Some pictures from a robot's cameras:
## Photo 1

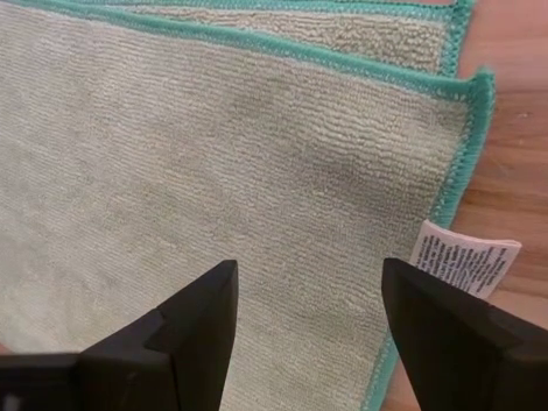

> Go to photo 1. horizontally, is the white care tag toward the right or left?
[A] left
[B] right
[B] right
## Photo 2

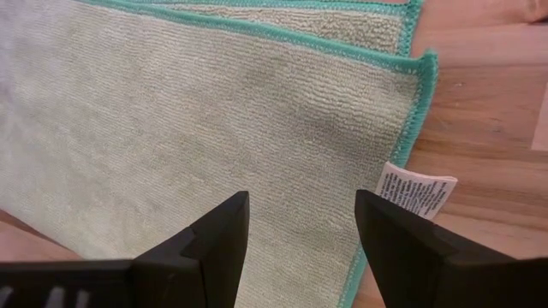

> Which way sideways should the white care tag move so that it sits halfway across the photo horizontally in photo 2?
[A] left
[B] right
[A] left
